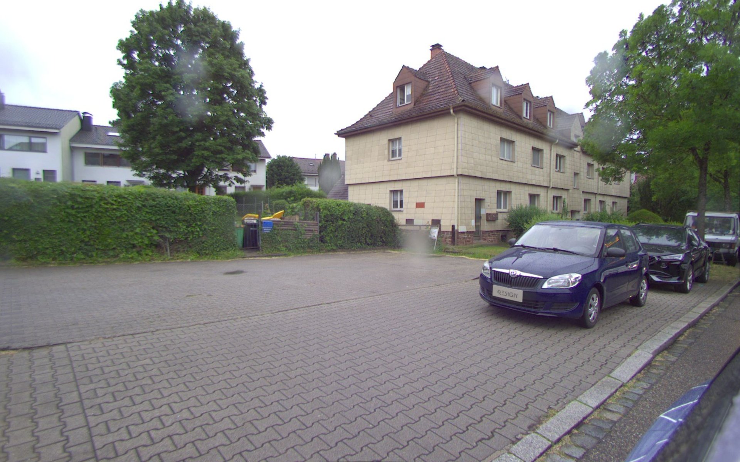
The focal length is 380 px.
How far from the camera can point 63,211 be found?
991cm

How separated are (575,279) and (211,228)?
35.2 ft

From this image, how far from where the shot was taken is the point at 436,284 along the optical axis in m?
8.08

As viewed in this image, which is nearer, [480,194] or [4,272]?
[4,272]

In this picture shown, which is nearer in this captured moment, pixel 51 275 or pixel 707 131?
pixel 51 275

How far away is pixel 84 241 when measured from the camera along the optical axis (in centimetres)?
1032

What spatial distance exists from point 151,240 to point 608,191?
3370 cm

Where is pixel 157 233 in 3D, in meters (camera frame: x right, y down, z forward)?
(-6.30, 0.20, 11.59)

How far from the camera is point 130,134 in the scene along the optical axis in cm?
2603

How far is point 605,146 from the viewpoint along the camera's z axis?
49.5 ft

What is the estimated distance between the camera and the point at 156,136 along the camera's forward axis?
24.8 meters

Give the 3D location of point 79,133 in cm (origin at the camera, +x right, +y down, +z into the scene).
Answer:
(-2867, -900, 3839)

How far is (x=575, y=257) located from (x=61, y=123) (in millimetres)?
42066

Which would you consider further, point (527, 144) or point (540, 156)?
point (540, 156)

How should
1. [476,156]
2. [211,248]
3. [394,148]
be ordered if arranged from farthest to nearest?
[394,148] > [476,156] > [211,248]

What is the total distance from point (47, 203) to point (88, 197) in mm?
899

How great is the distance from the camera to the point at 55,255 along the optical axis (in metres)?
9.81

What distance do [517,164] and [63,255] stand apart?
1976cm

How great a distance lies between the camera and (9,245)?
30.1 feet

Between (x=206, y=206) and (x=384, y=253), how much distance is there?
7080mm

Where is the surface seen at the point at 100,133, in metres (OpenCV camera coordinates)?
(-27.33, -9.32, 39.59)

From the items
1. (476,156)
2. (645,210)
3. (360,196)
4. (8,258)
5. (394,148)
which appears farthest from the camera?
(645,210)

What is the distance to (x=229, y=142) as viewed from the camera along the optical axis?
26241 millimetres
